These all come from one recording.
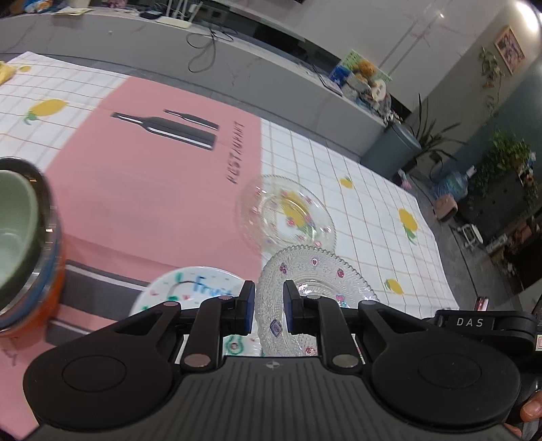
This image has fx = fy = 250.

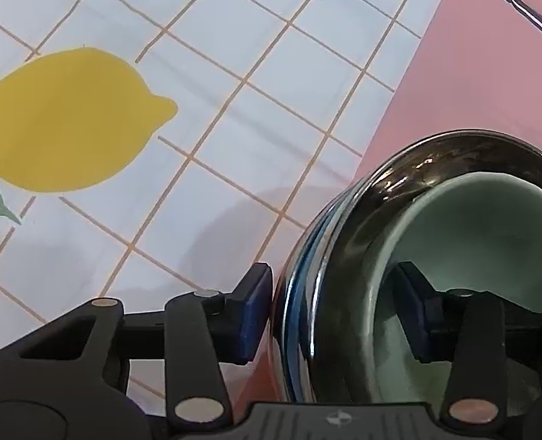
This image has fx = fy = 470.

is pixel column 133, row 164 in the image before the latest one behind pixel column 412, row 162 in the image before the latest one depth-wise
No

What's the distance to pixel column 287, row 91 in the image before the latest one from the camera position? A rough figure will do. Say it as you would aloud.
One thousand three hundred two millimetres

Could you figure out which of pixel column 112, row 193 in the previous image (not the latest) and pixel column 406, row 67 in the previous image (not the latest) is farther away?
Pixel column 406, row 67 in the previous image (not the latest)

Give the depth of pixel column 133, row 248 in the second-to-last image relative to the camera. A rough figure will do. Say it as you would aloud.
Two hundred twenty-five millimetres

